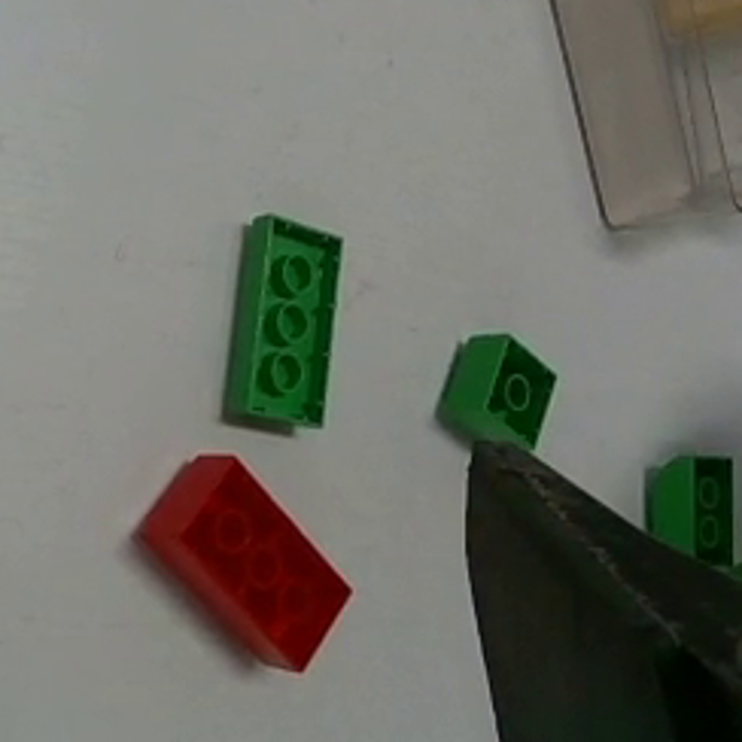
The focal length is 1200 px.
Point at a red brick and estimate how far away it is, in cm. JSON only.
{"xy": [247, 558], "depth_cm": 35.0}
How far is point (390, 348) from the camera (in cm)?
42.2
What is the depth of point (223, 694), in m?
0.368
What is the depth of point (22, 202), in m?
0.338
